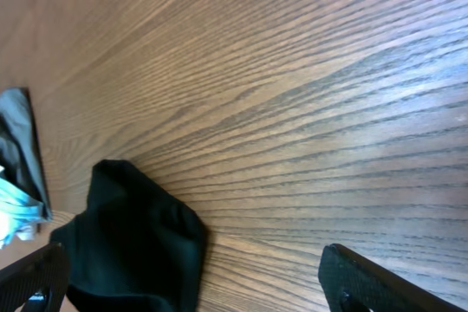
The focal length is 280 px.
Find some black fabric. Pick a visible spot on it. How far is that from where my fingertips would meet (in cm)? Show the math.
Where the fingertips would meet: at (193, 258), depth ~ 9.5 cm
Black fabric: at (133, 241), depth ~ 24.7 cm
Forward = object depth - fingertip depth = 24.7 - 9.5 = 15.2 cm
Right of the fingertips ~ -5.3 cm
Down from the fingertips ~ 4.1 cm
Straight-line distance = sqrt(forward**2 + right**2 + down**2) = sqrt(15.2**2 + (-5.3)**2 + 4.1**2) = 16.6 cm
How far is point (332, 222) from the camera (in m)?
0.18
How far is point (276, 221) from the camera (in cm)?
21.3
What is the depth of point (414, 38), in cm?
14.2
